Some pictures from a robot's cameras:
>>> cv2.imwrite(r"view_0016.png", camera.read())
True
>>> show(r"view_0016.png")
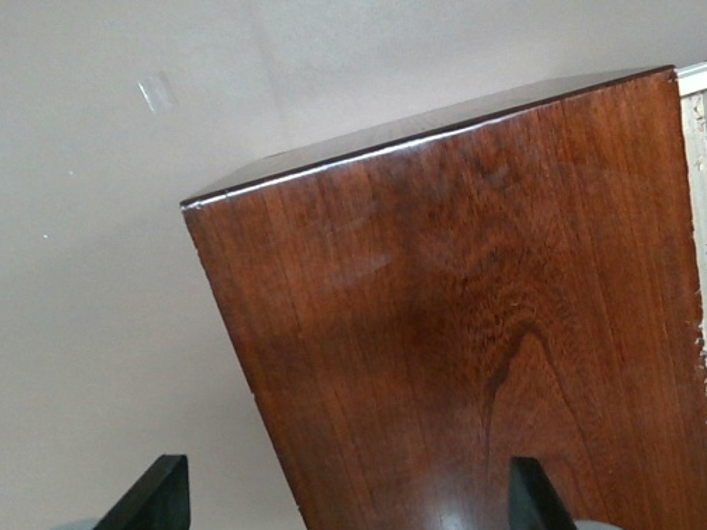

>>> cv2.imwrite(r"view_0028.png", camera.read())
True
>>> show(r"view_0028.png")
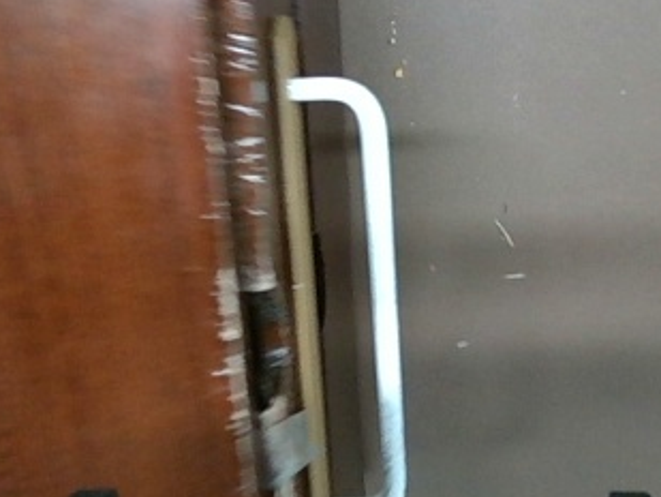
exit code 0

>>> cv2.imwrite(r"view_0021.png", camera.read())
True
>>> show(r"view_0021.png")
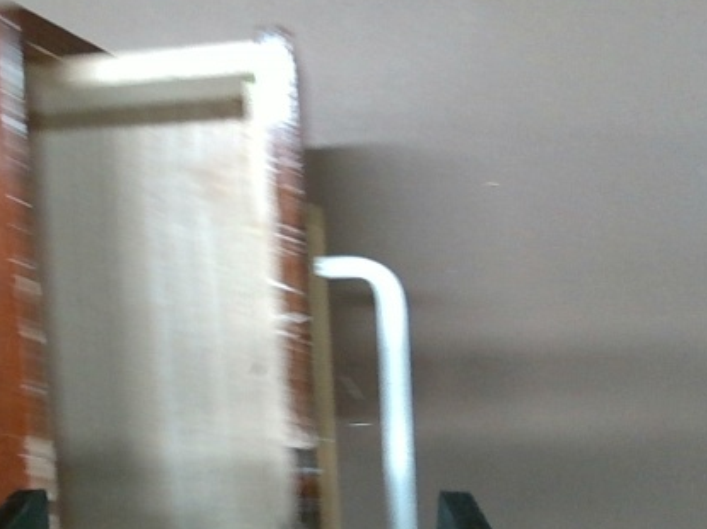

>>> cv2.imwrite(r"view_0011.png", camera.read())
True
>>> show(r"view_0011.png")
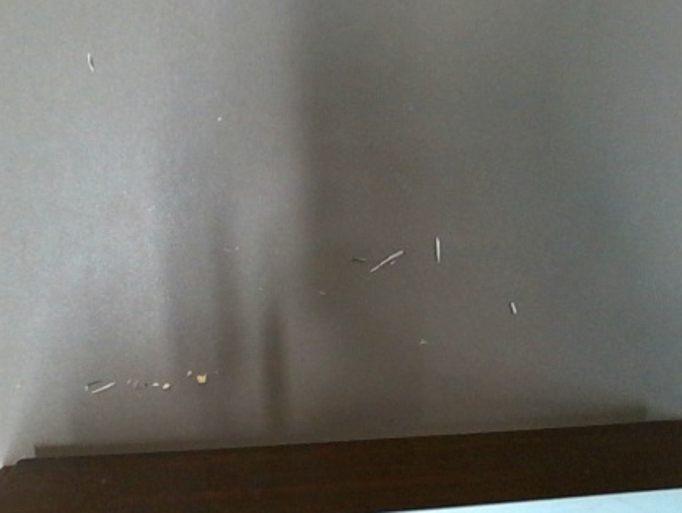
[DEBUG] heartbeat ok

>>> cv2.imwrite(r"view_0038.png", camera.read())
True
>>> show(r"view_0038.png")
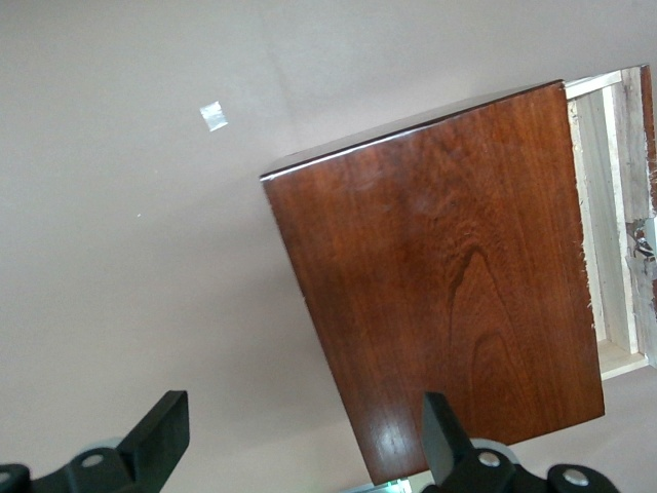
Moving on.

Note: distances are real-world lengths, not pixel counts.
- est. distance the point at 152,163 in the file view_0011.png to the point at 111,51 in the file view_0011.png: 1.8 in
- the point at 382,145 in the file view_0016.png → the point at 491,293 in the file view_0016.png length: 3.9 in
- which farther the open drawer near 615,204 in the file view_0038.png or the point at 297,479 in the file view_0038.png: the point at 297,479 in the file view_0038.png
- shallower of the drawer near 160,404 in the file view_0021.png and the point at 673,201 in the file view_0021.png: the drawer near 160,404 in the file view_0021.png
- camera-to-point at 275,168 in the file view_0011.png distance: 10.7 in
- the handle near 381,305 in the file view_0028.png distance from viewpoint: 11.6 in
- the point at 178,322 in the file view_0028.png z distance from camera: 9.6 in
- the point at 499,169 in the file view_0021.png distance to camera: 15.4 in
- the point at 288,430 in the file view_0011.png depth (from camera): 11.4 in
